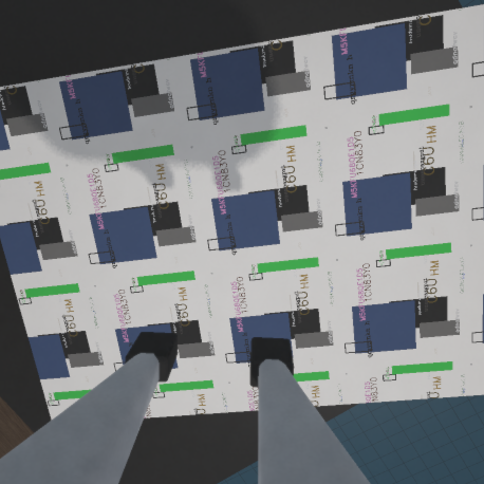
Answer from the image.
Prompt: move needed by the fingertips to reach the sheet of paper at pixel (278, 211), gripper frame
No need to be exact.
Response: 1 inch to the right / 1 inch up / 5 inches forward

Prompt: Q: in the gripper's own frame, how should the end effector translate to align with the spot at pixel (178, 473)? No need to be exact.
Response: 2 inches to the left / 6 inches down

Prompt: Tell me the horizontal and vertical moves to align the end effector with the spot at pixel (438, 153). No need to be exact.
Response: 4 inches to the right / 2 inches up

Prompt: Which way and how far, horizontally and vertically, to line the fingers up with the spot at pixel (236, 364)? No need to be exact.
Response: 0 inches to the right / 3 inches down

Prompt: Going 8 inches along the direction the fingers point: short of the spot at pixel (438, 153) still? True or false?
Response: false

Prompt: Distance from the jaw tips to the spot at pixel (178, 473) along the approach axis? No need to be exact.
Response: 5 inches

